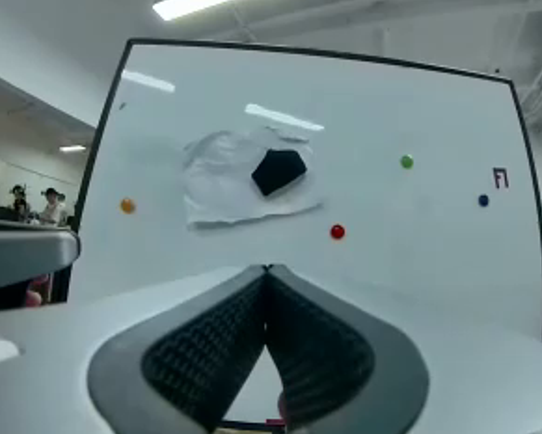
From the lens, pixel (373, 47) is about 9.4 ft away.
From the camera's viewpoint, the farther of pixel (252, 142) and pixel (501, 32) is pixel (501, 32).
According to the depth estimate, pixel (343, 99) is 2.1 ft from the camera.
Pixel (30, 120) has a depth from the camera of 12.6 ft.
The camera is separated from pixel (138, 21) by 8.4 ft.
